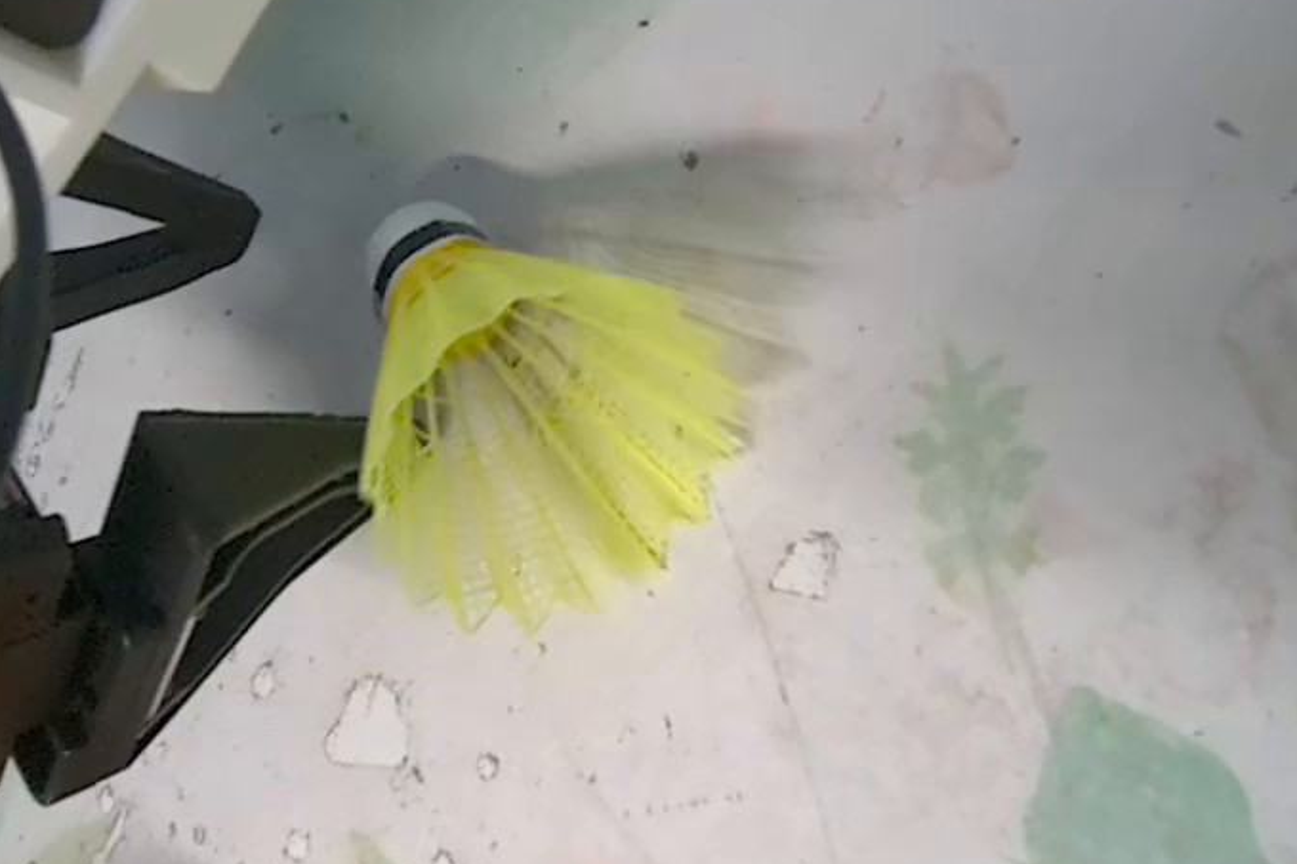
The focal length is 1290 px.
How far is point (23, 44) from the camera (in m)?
0.16
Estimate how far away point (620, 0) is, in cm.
25.5
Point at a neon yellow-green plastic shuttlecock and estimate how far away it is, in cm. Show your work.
Pixel: (552, 414)
Edges: (543, 622), (561, 264)
Size in pixels = √((561 − 543)² + (622 − 264)²) = 358 px
Physical size ≈ 6.3 cm
Depth = focal length × physical size / size in pixels = 1290 × 6.3 / 358 = 22.7 cm
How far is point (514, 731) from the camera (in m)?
0.24
